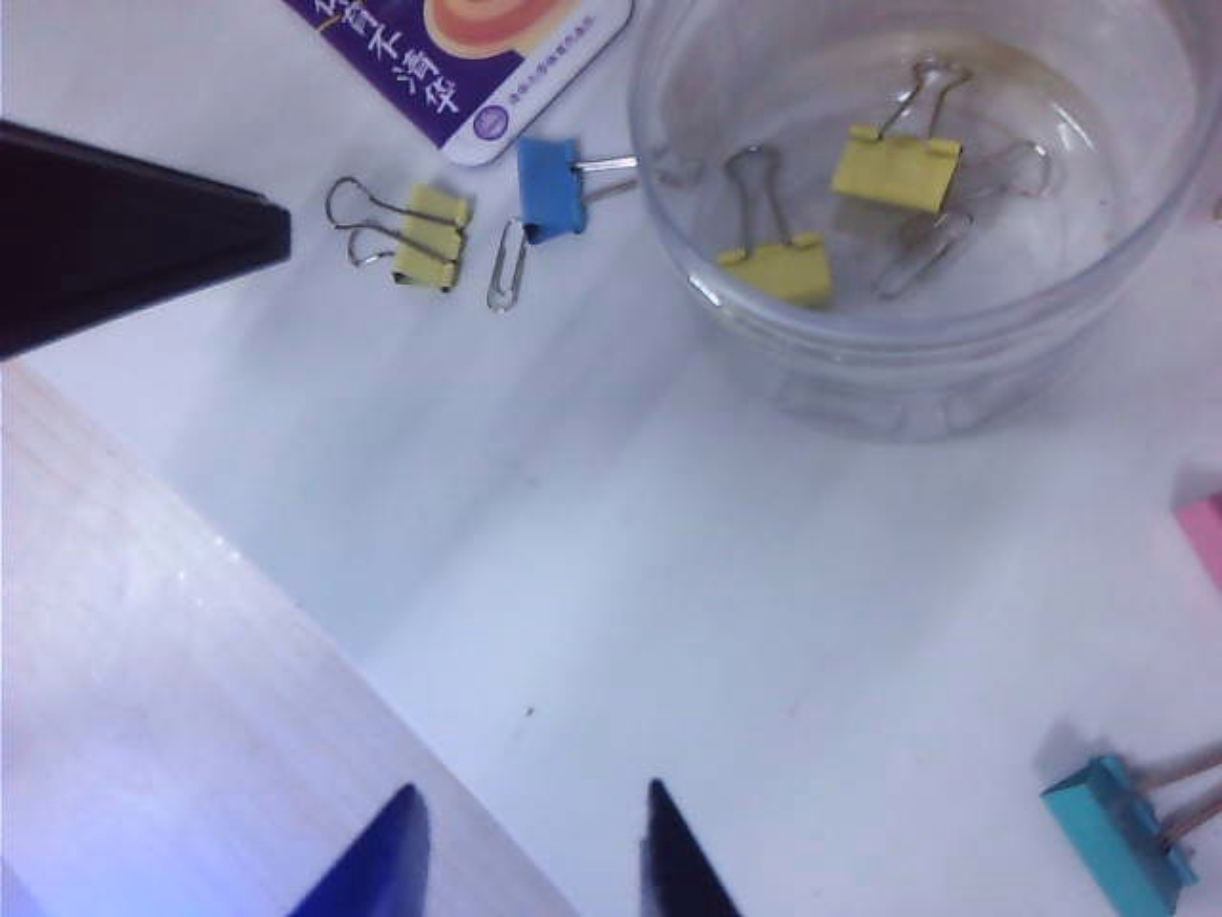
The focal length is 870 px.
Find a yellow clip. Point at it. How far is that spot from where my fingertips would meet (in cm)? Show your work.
Where the fingertips would meet: pixel (540, 794), depth ≈ 9.6 cm
Yellow clip: pixel (902, 170), depth ≈ 19.8 cm
Ahead = object depth − fingertip depth = 19.8 − 9.6 = 10.2 cm
Right of the fingertips ≈ 7.3 cm
Down from the fingertips ≈ -10.2 cm
Distance = √(ahead² + right² + down²) = √(10.2² + 7.3² + (-10.2)²) = 16.2 cm
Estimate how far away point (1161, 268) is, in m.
0.19
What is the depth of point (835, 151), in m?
0.22
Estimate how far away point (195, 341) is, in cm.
25.7
